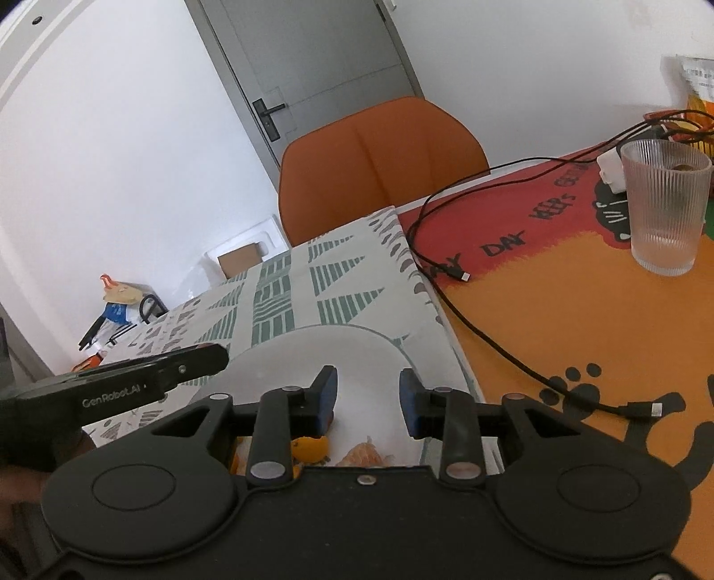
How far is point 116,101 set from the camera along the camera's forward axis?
119.3 centimetres

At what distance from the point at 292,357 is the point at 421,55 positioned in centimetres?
151.8

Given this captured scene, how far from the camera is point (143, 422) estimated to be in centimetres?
31.4

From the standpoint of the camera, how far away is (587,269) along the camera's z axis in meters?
0.253

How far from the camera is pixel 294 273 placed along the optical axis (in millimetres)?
451

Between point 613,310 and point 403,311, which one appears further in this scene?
point 403,311

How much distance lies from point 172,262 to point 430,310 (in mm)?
1897

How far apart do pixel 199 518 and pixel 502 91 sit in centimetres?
111.9

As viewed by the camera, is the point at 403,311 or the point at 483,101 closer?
the point at 403,311

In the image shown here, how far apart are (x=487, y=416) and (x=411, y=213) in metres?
0.433

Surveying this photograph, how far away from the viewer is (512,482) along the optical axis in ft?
0.163

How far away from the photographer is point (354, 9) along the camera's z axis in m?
1.202

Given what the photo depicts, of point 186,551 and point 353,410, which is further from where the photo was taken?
point 353,410

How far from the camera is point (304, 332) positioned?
0.269 meters

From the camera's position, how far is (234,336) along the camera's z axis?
38.2cm

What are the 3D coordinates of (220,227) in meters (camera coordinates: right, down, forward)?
(-0.802, -0.367, 1.678)

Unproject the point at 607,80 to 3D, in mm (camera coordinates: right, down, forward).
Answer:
(470, -419, 419)

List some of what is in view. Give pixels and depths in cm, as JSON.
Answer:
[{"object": "white-looking plate", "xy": [312, 352], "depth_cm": 26.0}]
